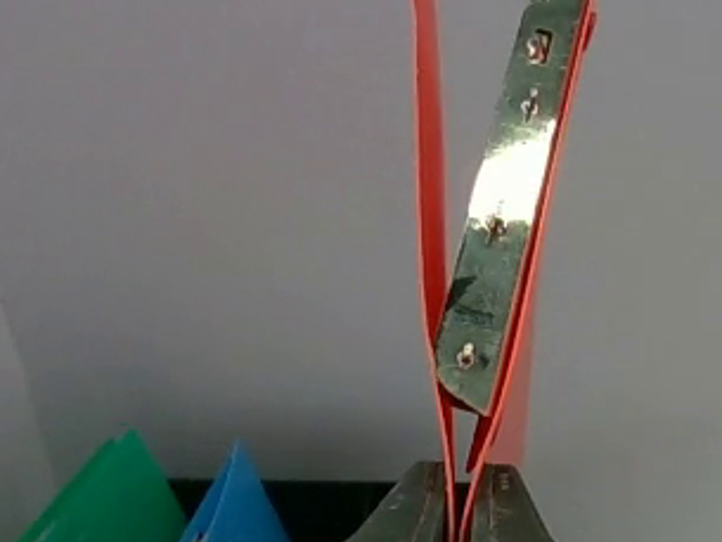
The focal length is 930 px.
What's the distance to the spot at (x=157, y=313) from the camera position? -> 58.0 centimetres
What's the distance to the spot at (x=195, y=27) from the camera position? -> 49.7 centimetres
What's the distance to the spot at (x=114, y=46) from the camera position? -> 50.7 centimetres
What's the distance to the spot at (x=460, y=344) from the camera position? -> 12.9 centimetres
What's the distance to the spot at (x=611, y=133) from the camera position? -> 49.5 centimetres
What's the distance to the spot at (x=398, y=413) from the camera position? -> 60.1 centimetres
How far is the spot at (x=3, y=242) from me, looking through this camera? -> 56.5 centimetres
